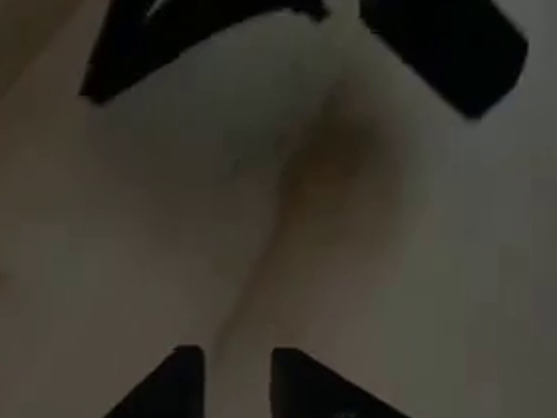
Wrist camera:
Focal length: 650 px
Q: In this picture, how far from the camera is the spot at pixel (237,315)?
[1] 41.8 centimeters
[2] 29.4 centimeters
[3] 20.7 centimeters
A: 3
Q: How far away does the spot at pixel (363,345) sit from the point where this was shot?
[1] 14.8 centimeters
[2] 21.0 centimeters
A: 2
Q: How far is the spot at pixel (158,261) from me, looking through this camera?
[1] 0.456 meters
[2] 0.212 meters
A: 2
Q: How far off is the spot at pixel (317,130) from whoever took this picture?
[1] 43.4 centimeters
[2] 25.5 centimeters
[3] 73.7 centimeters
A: 2
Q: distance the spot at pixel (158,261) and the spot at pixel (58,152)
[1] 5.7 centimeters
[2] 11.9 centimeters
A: 1
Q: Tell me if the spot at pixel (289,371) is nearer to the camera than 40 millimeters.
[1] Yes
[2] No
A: 2
